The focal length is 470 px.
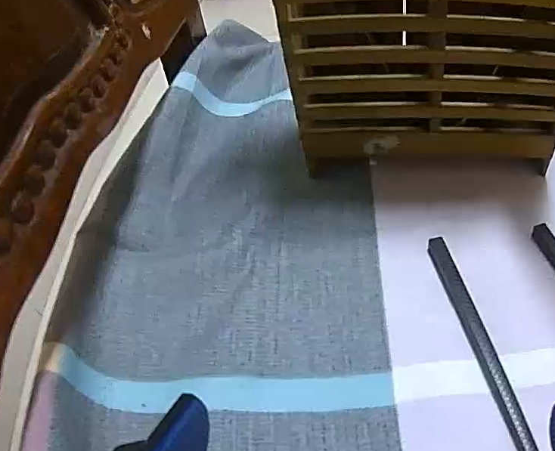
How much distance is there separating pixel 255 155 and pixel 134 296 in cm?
11.0

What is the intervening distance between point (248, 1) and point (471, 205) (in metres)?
1.586

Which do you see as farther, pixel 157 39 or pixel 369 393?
pixel 157 39

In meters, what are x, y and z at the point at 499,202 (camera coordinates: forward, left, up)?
(0.220, -0.113, 0.014)

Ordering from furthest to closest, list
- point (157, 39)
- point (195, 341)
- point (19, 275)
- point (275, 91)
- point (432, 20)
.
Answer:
point (275, 91) → point (157, 39) → point (195, 341) → point (432, 20) → point (19, 275)

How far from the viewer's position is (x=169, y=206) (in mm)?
259

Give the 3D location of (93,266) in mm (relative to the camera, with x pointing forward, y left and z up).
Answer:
(228, 97, -19)

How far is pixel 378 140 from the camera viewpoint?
23.4 cm

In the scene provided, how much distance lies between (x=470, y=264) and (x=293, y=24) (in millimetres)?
135

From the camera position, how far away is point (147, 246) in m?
0.242

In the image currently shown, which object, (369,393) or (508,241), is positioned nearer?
(369,393)

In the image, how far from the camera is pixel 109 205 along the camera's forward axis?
0.253 m

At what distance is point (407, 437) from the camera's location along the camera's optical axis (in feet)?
0.505

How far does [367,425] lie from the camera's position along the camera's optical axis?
161mm

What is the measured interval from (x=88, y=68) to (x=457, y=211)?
0.651ft

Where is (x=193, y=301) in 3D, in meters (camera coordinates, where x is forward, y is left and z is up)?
(0.215, 0.040, -0.035)

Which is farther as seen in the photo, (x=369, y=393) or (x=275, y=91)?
(x=275, y=91)

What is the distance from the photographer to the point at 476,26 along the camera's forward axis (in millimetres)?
174

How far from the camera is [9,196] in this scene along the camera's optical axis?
15.4 cm

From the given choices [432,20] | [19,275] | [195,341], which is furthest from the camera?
[195,341]

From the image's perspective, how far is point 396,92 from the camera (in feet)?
0.701

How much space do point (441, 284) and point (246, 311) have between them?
88 millimetres

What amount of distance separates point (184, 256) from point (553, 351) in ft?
0.587
